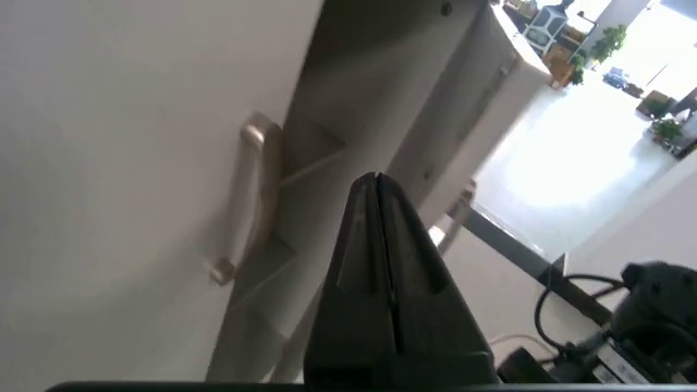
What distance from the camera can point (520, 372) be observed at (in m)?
0.302

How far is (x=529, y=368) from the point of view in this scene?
11.80 inches
